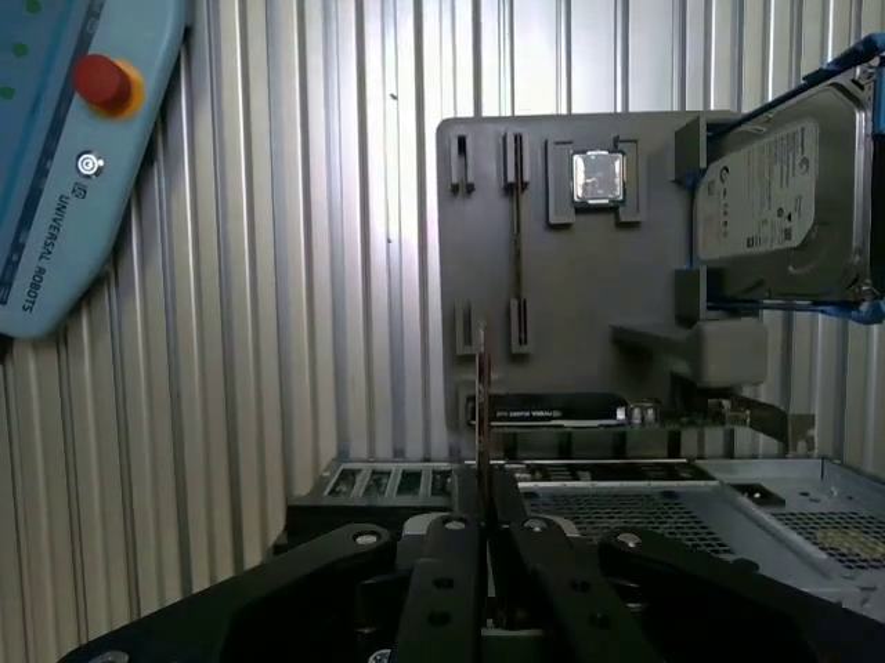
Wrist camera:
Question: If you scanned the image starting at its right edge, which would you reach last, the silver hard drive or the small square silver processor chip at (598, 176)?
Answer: The small square silver processor chip

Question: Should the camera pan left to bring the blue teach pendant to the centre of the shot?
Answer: Yes

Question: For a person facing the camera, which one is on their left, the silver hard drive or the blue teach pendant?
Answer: The silver hard drive

